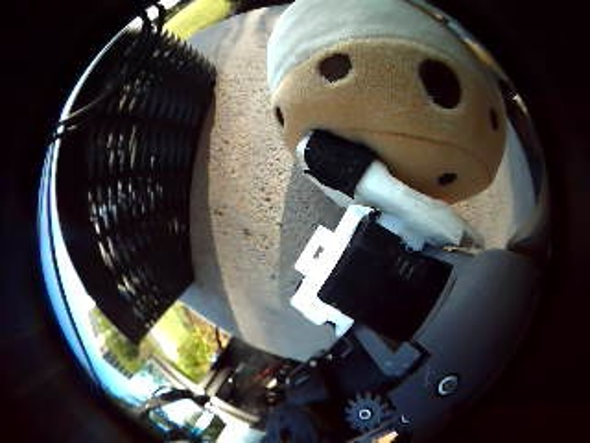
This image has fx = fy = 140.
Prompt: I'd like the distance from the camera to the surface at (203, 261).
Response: 6.3 in

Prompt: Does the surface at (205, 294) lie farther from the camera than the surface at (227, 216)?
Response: Yes

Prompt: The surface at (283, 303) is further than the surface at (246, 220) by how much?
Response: 0.8 in

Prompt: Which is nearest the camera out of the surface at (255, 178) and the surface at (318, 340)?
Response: The surface at (255, 178)

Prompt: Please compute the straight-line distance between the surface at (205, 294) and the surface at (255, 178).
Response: 8.5 in

